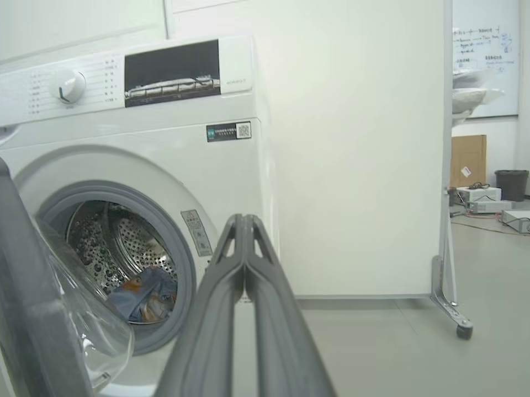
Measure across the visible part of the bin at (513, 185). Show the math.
True span: about 25.6 cm
Edges: (496, 185), (526, 185)
Apparent span = 526 - 496 = 30 px
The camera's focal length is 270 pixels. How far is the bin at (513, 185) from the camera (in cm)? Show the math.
Depth = focal length * true span / apparent span = 270 * 25.6 / 30 = 230.4 cm
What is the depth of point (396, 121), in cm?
86.7
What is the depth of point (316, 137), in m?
0.910
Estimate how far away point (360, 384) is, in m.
0.723
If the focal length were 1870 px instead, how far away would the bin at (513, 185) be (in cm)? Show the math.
Depth = focal length * true span / apparent span = 1870 * 25.6 / 30 = 1595.7 cm
